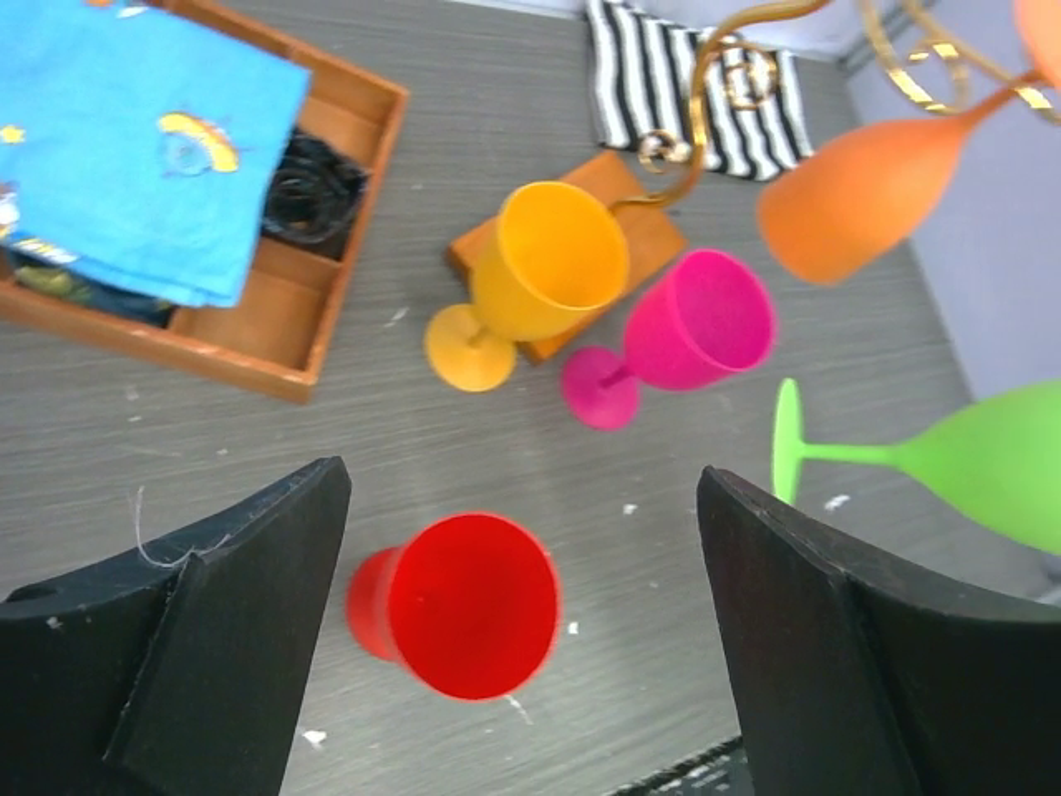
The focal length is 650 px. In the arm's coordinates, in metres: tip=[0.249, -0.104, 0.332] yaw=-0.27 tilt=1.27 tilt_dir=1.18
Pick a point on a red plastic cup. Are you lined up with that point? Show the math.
Red plastic cup: pixel (458, 606)
Going straight down, the gripper lands at: (337, 586)
Gap right in the image ≈ 0.061 m
Gap up in the image ≈ -0.014 m
Image right, in the arm's axes = (cos(yaw), sin(yaw)) = (cos(-0.27), sin(-0.27)) = (0.964, -0.267)
Image up, in the arm's axes = (-sin(yaw), cos(yaw)) = (0.267, 0.964)
Move = gap right · image right + gap up · image up = 0.061 · (0.964, -0.267) + (-0.014) · (0.267, 0.964) = (0.055, -0.030) m
Target = tip + move = (0.249, -0.104) + (0.055, -0.030) = (0.304, -0.134) m
Length of the move = √(0.055² + (-0.030)²) = 0.063 m
Lined up (within 0.02 m)? 0.063 ≥ 0.02, so no
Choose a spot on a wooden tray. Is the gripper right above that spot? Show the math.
Wooden tray: pixel (267, 347)
Going straight down, the gripper lands at: (337, 586)
Gap right in the image ≈ -0.066 m
Gap up in the image ≈ 0.157 m
Image right, in the arm's axes = (cos(yaw), sin(yaw)) = (cos(-0.27), sin(-0.27)) = (0.964, -0.267)
Image up, in the arm's axes = (-sin(yaw), cos(yaw)) = (0.267, 0.964)
Move = gap right · image right + gap up · image up = -0.066 · (0.964, -0.267) + 0.157 · (0.267, 0.964) = (-0.022, 0.169) m
Target = tip + move = (0.249, -0.104) + (-0.022, 0.169) = (0.227, 0.065) m
Length of the move = √((-0.022)² + 0.169²) = 0.170 m
Lined up (within 0.02 m)? 0.170 ≥ 0.02, so no
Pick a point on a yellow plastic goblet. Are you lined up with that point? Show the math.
Yellow plastic goblet: pixel (554, 264)
Going straight down, the gripper lands at: (337, 586)
Gap right in the image ≈ 0.104 m
Gap up in the image ≈ 0.205 m
Image right, in the arm's axes = (cos(yaw), sin(yaw)) = (cos(-0.27), sin(-0.27)) = (0.964, -0.267)
Image up, in the arm's axes = (-sin(yaw), cos(yaw)) = (0.267, 0.964)
Move = gap right · image right + gap up · image up = 0.104 · (0.964, -0.267) + 0.205 · (0.267, 0.964) = (0.155, 0.170) m
Target = tip + move = (0.249, -0.104) + (0.155, 0.170) = (0.404, 0.066) m
Length of the move = √(0.155² + 0.170²) = 0.230 m
Lined up (within 0.02 m)? 0.230 ≥ 0.02, so no
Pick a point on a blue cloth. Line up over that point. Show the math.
Blue cloth: pixel (145, 123)
Going straight down, the gripper lands at: (337, 586)
Gap right in the image ≈ -0.156 m
Gap up in the image ≈ 0.259 m
Image right, in the arm's axes = (cos(yaw), sin(yaw)) = (cos(-0.27), sin(-0.27)) = (0.964, -0.267)
Image up, in the arm's axes = (-sin(yaw), cos(yaw)) = (0.267, 0.964)
Move = gap right · image right + gap up · image up = -0.156 · (0.964, -0.267) + 0.259 · (0.267, 0.964) = (-0.081, 0.291) m
Target = tip + move = (0.249, -0.104) + (-0.081, 0.291) = (0.168, 0.187) m
Length of the move = √((-0.081)² + 0.291²) = 0.302 m
Already lined up (within 0.02 m)? 0.302 ≥ 0.02, so no
